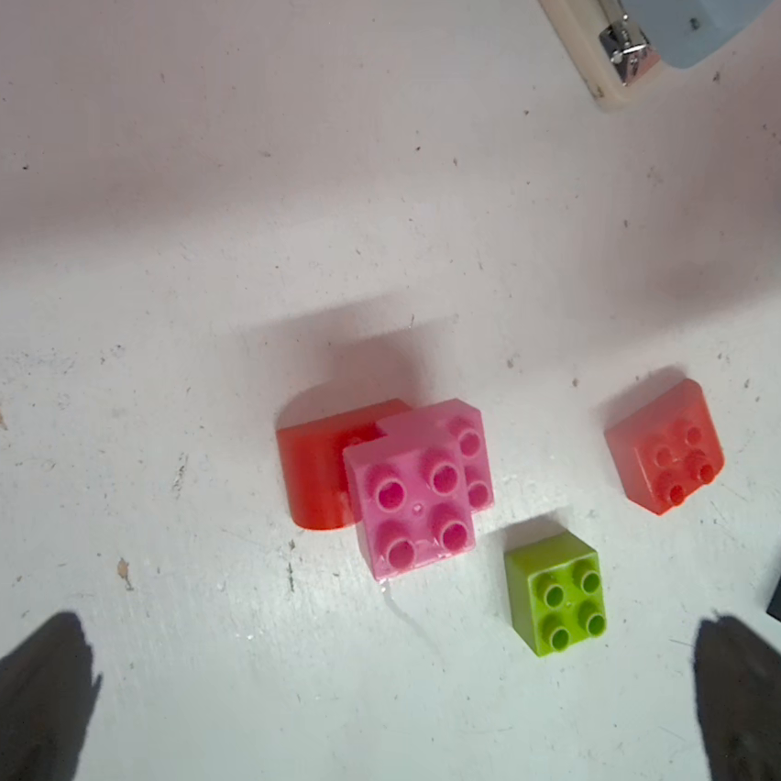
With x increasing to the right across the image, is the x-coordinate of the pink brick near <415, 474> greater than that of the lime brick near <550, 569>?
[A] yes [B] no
B
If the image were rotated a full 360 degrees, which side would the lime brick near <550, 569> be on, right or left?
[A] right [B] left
A
